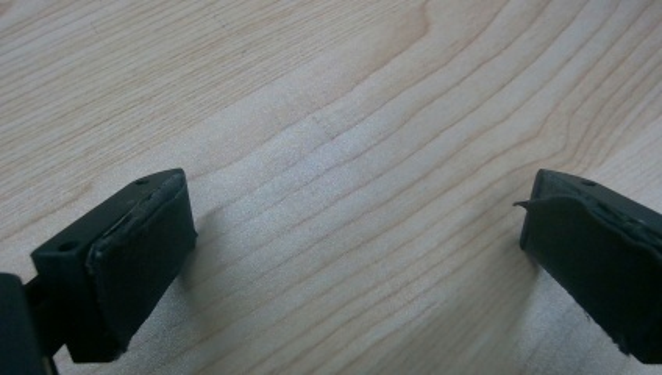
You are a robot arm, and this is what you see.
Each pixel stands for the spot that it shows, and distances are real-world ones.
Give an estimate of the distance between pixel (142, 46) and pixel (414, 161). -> 10.5 cm
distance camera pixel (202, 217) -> 9.7 cm
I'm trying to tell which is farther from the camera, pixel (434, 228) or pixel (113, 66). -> pixel (113, 66)
